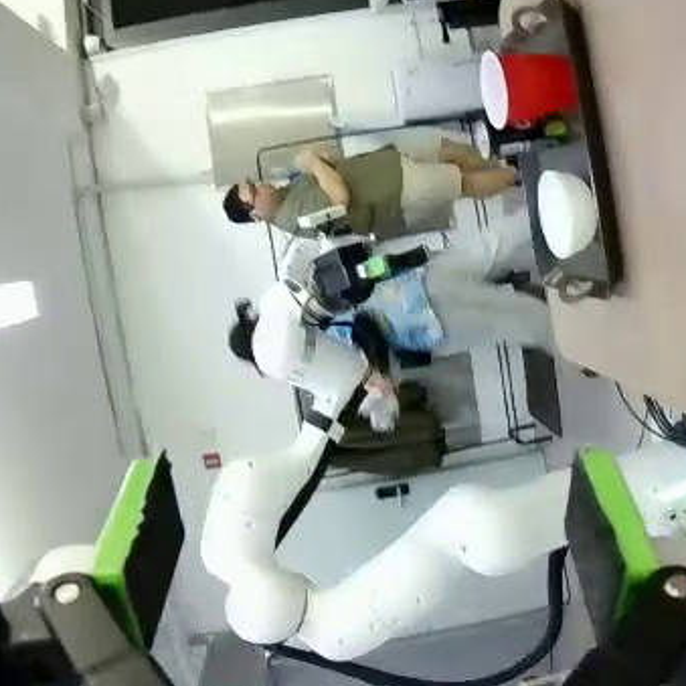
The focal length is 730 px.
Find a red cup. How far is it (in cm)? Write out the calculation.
Pixel: (525, 86)
Endpoints: (523, 56), (534, 119)
Span in pixels = sqrt((534 - 523)^2 + (119 - 56)^2) = 64 px
Actual span ≈ 8.0 cm
Distance = focal length * actual span / span in pixels = 730 * 8.0 / 64 = 91.2 cm
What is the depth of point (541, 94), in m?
0.865
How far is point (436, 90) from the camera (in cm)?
408.2
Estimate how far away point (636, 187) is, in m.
0.779
